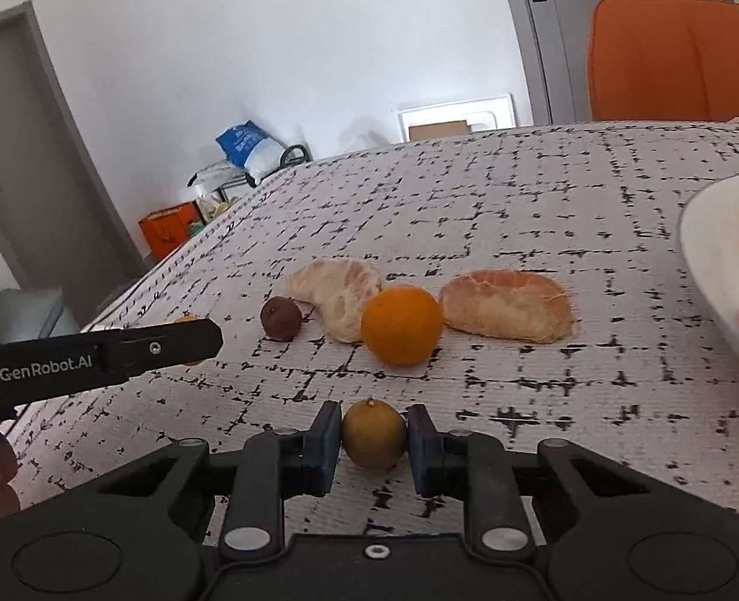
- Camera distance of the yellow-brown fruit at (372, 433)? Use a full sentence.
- The distance from the camera to the yellow-brown fruit at (372, 433) is 11.9cm.
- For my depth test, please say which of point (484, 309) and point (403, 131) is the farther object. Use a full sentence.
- Of point (484, 309) and point (403, 131), the one with the larger depth is point (403, 131).
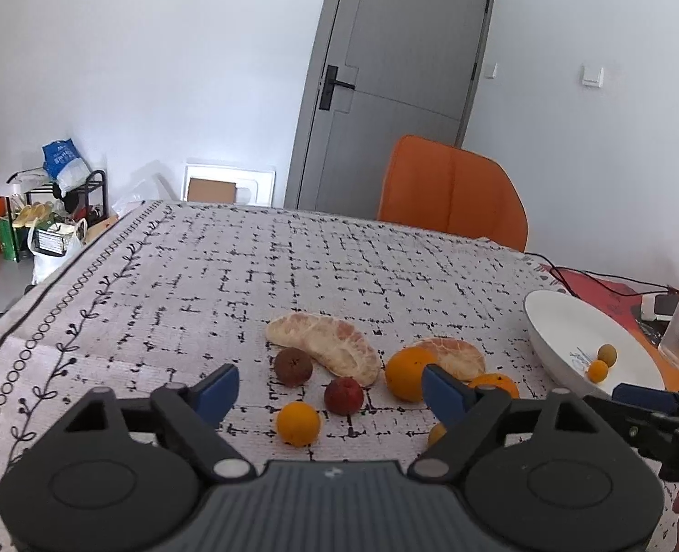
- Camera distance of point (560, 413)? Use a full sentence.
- The distance from the camera to point (560, 413) is 7.8cm.
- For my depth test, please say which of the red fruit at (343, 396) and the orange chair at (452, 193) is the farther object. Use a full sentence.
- Of the red fruit at (343, 396) and the orange chair at (452, 193), the one with the larger depth is the orange chair.
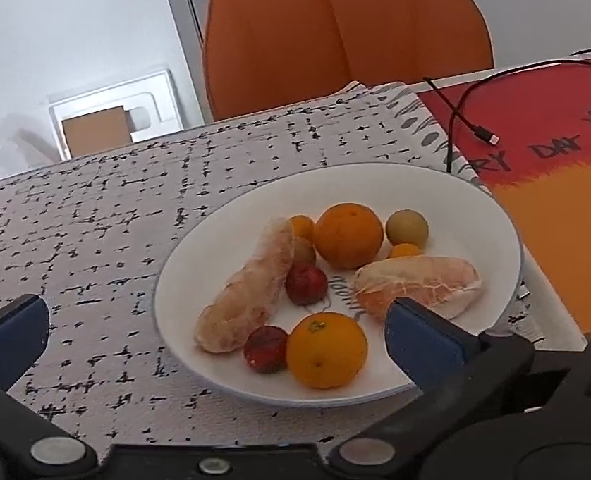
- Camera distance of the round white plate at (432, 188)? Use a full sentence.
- The distance from the camera to the round white plate at (432, 188) is 33.3cm.
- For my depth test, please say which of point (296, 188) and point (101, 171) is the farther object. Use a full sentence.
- Of point (296, 188) and point (101, 171), the one with the larger depth is point (101, 171).
